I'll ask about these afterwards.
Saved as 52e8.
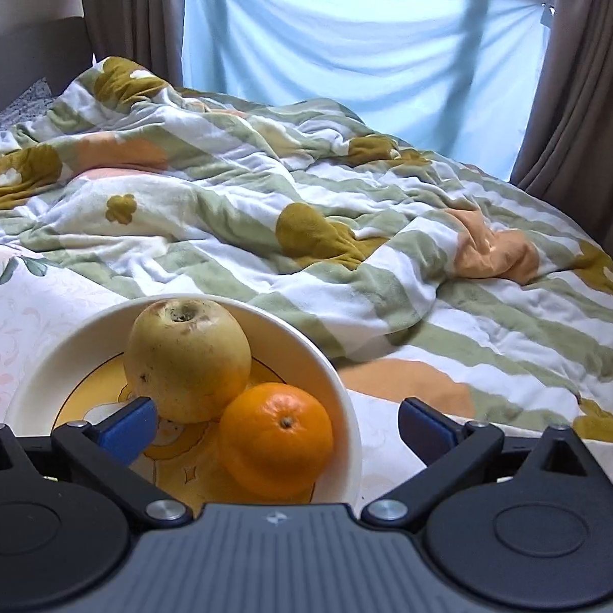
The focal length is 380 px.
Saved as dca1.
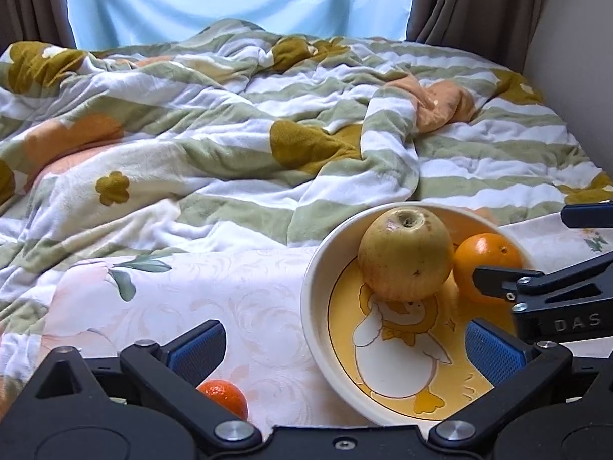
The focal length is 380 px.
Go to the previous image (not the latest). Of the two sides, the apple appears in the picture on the left.
